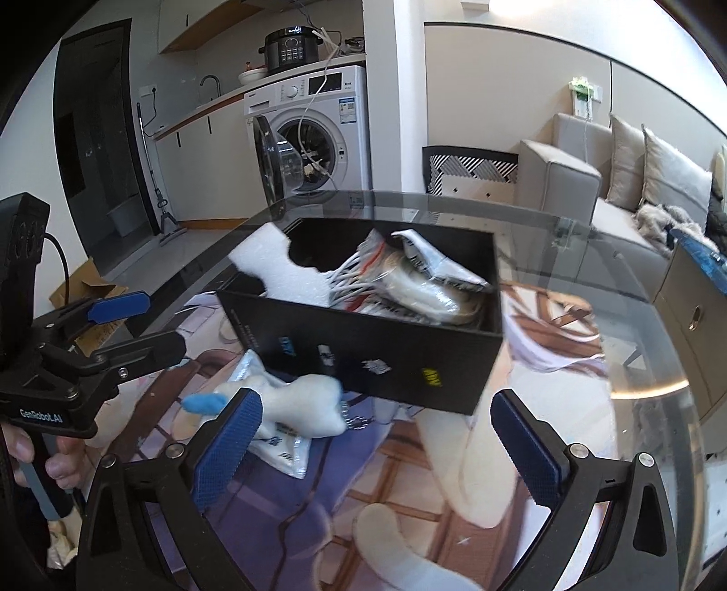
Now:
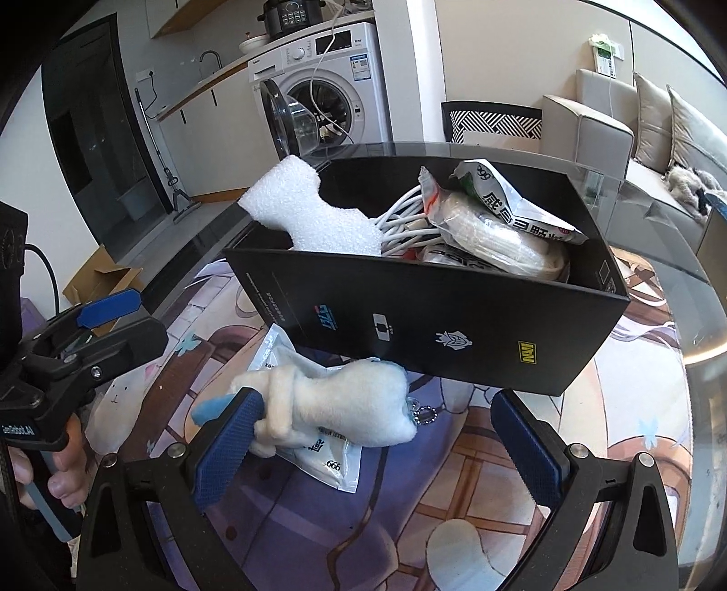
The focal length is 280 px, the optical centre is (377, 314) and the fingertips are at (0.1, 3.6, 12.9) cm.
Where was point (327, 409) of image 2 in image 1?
[285, 411]
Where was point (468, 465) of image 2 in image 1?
[388, 462]
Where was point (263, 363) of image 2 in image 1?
[239, 378]
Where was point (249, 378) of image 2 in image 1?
[228, 387]
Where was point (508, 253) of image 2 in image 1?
[427, 302]
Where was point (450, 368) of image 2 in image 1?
[379, 389]
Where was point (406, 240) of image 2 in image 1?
[353, 290]
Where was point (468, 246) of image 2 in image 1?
[396, 297]
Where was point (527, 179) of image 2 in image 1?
[459, 239]
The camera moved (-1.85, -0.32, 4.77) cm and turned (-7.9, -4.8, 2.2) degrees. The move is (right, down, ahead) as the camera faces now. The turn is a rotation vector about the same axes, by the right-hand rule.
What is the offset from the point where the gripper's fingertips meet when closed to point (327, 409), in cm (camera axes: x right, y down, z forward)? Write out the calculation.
In image 1: (285, 411)
Lens distortion: too large to triangulate
Depth ≈ 10.5 cm
Right of the camera ≈ -2.0 cm
Down from the camera ≈ 3.7 cm
Offset = (right, down, depth) - fingertips = (-2.0, 3.7, 10.5) - (0.1, 3.6, 12.9) = (-2.1, 0.1, -2.4) cm
Between the fingers? maybe
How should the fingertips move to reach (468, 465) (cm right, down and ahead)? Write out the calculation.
In image 1: (388, 462)
Lens distortion: too large to triangulate
Depth ≈ 10.9 cm
Right of the camera ≈ 4.1 cm
Down from the camera ≈ 6.8 cm
Offset = (right, down, depth) - fingertips = (4.1, 6.8, 10.9) - (0.1, 3.6, 12.9) = (4.0, 3.2, -2.0) cm
Between the fingers? no
